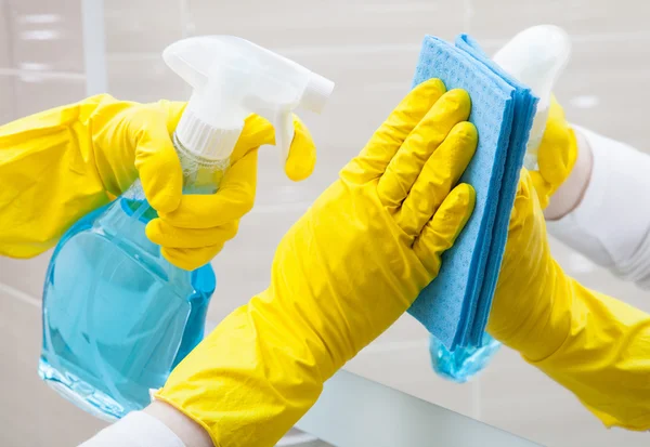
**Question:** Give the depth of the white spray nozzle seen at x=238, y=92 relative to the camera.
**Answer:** 725 mm from the camera.

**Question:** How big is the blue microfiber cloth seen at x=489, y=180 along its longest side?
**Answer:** I'd say 167 mm.

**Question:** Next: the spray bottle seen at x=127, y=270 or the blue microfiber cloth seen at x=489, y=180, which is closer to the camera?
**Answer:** I'd say the blue microfiber cloth.

